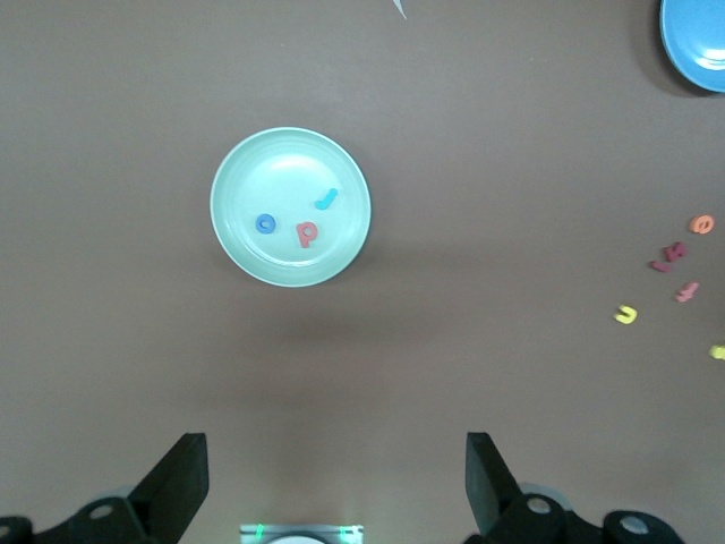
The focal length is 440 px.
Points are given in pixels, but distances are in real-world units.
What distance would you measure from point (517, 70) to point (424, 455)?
55.1cm

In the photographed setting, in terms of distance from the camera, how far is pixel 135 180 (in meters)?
0.550

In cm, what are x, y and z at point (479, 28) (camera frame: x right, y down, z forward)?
(13.7, -29.8, 52.4)

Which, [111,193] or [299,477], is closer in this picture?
[111,193]

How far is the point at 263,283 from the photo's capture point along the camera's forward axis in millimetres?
591

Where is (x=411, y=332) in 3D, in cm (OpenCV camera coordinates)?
(6.4, 7.8, 61.8)

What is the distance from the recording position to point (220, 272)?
1.918 ft

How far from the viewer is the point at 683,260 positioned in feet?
1.997

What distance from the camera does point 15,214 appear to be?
1.818 ft

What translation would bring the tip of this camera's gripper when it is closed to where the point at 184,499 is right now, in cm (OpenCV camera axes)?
(-4.4, 0.4, -3.4)

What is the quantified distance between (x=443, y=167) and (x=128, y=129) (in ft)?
1.293

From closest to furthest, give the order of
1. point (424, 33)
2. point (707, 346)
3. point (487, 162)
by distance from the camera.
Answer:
point (424, 33)
point (487, 162)
point (707, 346)

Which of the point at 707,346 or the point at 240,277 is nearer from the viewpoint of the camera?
the point at 240,277

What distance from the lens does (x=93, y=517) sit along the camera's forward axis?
0.330 ft

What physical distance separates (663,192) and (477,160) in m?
0.259

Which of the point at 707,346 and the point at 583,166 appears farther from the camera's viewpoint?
the point at 707,346

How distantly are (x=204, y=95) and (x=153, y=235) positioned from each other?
18.8 cm

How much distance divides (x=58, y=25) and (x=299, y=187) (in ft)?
1.075

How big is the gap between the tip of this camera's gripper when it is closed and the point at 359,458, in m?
0.545

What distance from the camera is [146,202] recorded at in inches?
21.94

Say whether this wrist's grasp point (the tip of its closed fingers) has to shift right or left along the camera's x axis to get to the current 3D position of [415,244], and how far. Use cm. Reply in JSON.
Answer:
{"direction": "right", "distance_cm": 7.6}

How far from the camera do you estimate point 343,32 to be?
0.518 meters

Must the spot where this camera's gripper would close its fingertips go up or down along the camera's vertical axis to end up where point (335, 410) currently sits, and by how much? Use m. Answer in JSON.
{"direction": "down", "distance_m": 0.134}

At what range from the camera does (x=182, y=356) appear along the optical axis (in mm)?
612

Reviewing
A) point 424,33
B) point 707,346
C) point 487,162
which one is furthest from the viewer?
point 707,346

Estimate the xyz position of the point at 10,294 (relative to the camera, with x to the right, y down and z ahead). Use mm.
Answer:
(-473, 23, 580)

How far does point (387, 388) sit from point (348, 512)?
8.90 inches
